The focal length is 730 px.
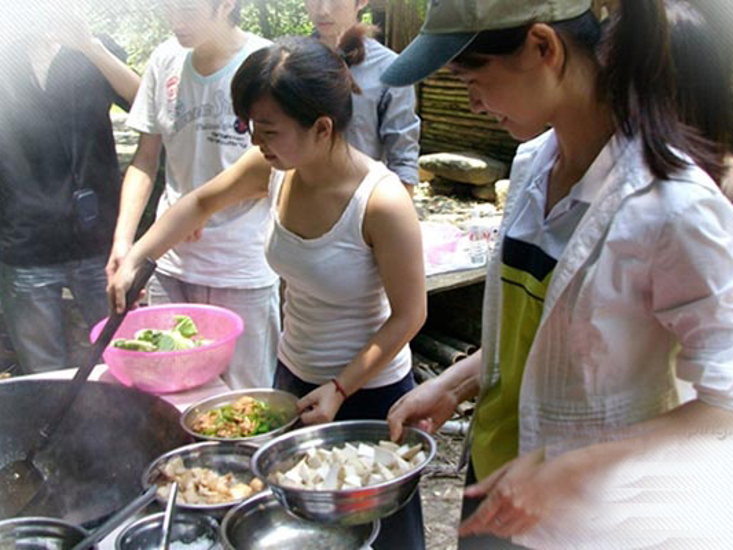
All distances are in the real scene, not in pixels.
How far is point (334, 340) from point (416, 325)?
0.83 feet

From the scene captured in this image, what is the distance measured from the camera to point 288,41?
1871mm

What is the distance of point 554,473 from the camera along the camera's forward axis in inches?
39.6

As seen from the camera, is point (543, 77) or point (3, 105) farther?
point (3, 105)

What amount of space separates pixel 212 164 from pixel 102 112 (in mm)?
556

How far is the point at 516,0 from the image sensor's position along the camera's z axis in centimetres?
101

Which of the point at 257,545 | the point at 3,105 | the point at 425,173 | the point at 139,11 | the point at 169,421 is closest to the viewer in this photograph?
the point at 257,545

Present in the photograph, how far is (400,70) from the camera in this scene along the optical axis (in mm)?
1167

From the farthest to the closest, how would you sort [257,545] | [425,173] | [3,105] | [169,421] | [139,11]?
[425,173] > [139,11] > [3,105] > [169,421] > [257,545]

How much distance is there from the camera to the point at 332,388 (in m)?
1.74

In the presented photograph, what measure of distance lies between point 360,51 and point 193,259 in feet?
3.42

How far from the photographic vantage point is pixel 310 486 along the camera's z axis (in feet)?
4.13

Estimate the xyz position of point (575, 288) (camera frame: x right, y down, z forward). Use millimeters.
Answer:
(304, 19, 1059)

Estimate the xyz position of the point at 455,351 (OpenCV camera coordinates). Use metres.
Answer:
(0.55, 0.47, 4.46)

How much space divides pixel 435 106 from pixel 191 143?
6087mm

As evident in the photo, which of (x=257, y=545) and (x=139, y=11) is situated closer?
(x=257, y=545)

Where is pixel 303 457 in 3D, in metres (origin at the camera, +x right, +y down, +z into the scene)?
(-0.12, 0.36, 1.42)

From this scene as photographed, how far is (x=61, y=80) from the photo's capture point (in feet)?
9.22

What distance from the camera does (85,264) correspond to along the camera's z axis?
2.96 metres

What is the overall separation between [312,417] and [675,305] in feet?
3.06

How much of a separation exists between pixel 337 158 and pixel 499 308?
774 mm

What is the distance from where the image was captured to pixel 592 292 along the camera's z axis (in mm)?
1025

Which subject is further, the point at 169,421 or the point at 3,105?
the point at 3,105
